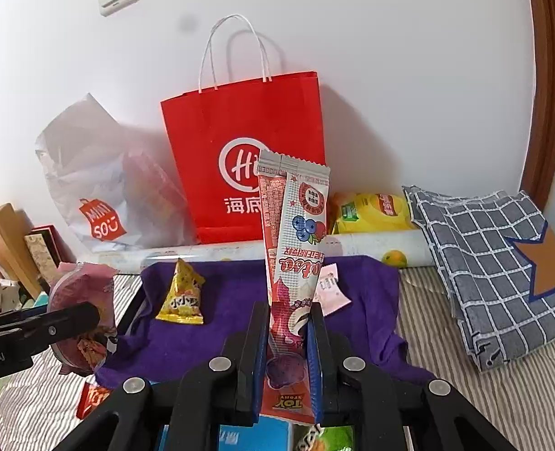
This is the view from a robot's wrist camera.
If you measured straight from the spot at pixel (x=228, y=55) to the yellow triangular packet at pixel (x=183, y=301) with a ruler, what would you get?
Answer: Roughly 38.2 centimeters.
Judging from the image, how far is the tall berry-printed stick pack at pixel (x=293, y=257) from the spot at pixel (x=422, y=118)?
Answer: Roughly 44.6 centimeters.
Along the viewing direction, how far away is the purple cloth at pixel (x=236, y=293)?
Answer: Roughly 38.1 centimeters.
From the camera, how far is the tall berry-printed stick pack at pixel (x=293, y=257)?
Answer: Roughly 10.3 centimeters.
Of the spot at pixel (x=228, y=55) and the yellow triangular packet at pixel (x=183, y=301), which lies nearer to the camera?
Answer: The yellow triangular packet at pixel (x=183, y=301).
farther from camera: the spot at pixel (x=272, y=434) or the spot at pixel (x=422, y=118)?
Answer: The spot at pixel (x=422, y=118).
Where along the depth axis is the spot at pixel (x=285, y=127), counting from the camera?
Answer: Roughly 35.1 centimeters.
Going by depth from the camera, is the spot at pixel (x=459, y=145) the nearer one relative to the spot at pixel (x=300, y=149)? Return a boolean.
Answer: False
